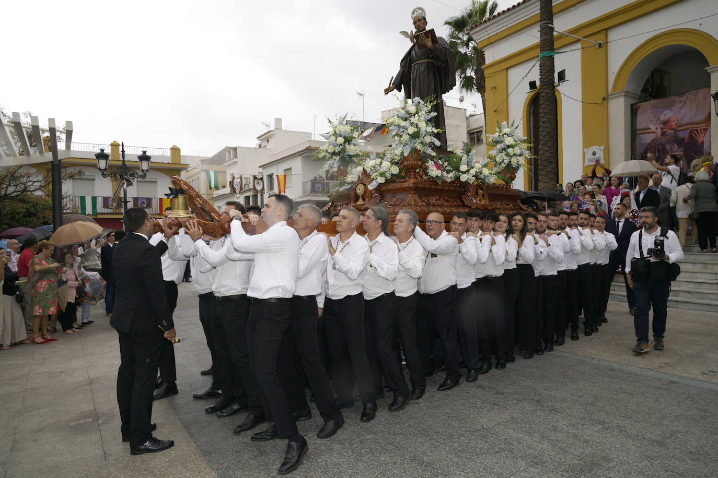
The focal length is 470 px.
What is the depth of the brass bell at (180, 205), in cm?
422.3
